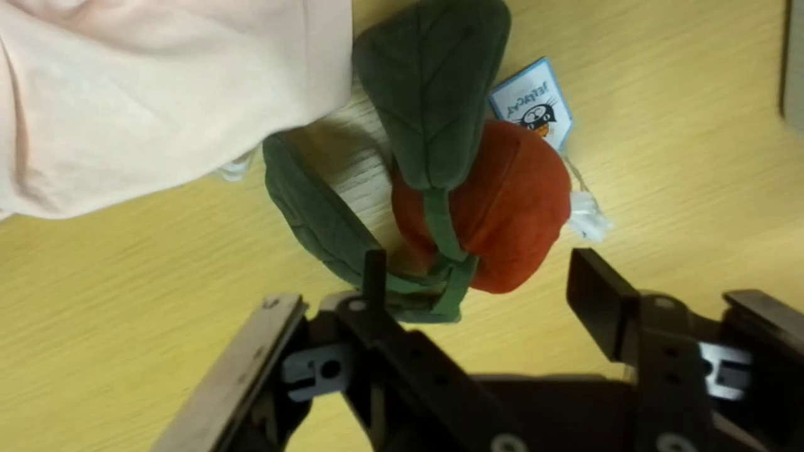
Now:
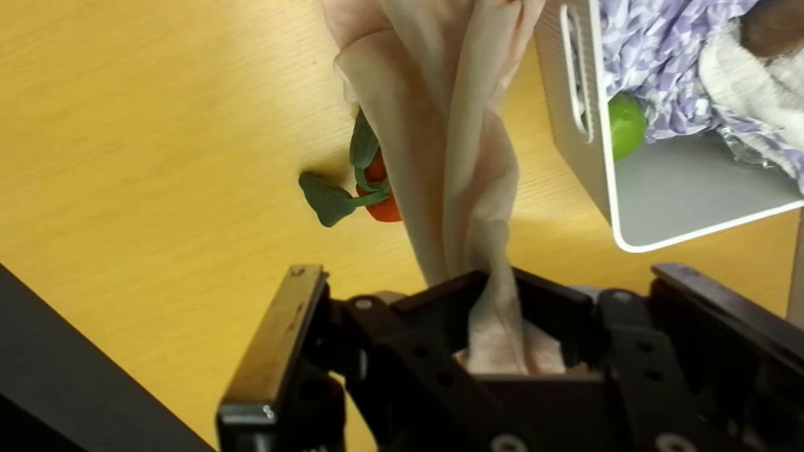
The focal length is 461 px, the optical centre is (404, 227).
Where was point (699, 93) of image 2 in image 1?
out of view
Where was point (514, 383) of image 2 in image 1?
on the gripper
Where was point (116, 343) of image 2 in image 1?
out of view
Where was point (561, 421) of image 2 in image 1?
on the gripper
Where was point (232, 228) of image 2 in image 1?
[149, 314]
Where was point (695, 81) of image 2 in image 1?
out of view
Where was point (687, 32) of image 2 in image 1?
out of view
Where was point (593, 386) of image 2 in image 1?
on the gripper
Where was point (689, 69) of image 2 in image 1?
out of view
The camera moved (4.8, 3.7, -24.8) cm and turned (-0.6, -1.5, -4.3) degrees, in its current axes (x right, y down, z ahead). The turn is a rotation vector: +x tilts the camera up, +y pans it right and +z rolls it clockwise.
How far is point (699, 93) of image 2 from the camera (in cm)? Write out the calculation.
Same point in image 1: out of view, so can't triangulate
Depth ≈ 37.9 cm
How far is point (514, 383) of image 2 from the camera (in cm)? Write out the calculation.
Same point in image 1: it moves with the camera, so can't triangulate
Depth ≈ 9.3 cm
